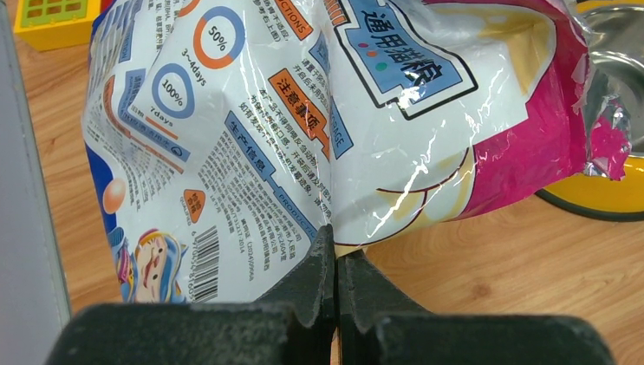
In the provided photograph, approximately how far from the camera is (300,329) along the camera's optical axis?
40 millimetres

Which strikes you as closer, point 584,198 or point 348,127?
point 348,127

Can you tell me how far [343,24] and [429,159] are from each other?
0.059 m

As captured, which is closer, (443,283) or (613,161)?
(613,161)

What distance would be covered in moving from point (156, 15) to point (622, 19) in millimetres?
368

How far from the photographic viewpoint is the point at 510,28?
0.408ft

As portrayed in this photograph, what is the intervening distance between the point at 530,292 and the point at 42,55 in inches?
22.41

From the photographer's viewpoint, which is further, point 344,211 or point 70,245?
point 70,245

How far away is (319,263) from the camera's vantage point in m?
0.104

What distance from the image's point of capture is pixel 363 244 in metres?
0.113

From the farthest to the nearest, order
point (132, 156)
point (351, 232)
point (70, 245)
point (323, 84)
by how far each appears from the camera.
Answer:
point (70, 245) > point (132, 156) > point (323, 84) > point (351, 232)

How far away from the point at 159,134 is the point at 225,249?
0.212 ft

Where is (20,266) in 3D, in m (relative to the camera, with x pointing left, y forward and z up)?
(0.295, 0.376, -0.083)

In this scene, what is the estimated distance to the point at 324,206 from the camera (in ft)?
0.450

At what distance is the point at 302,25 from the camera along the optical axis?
15.1cm

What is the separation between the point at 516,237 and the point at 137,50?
1.007ft

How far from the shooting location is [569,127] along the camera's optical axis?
4.86 inches

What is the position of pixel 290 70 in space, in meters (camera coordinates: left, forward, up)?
(0.012, 0.151, 0.044)

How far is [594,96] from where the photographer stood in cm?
12.7

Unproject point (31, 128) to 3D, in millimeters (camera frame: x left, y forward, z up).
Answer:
(347, 463, 64)

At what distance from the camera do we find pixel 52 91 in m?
0.431

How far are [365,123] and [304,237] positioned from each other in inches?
1.92

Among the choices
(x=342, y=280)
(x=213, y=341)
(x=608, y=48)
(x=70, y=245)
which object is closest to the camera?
(x=213, y=341)
